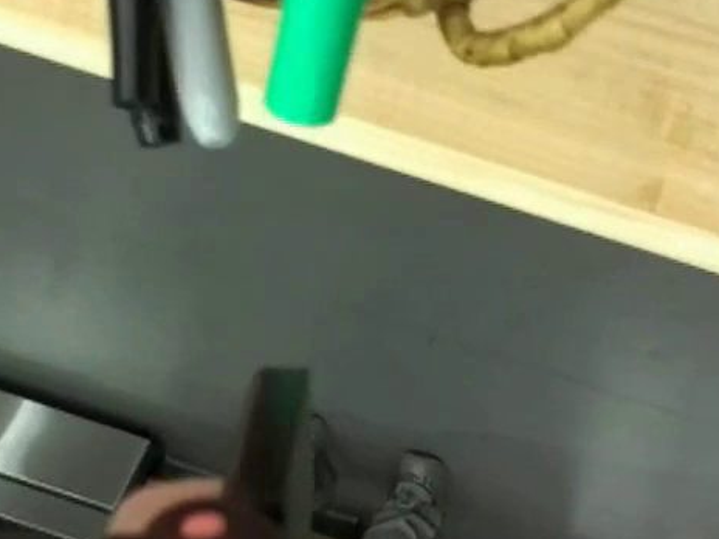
**The point at (x=157, y=251) — depth?
1: 2.9 m
2: 2.0 m**
2

**Estimate the camera's range to the point at (x=84, y=443).
1: 5.1 m
2: 10.6 m
3: 2.4 m**
3

**So how far away from us is the point at (x=586, y=336) in this picture?
1: 1.9 m
2: 3.3 m
3: 9.8 m
4: 5.7 m**
1

**Which has the lower depth value, the point at (x=512, y=113) or the point at (x=643, y=493)?
1: the point at (x=512, y=113)
2: the point at (x=643, y=493)**
1

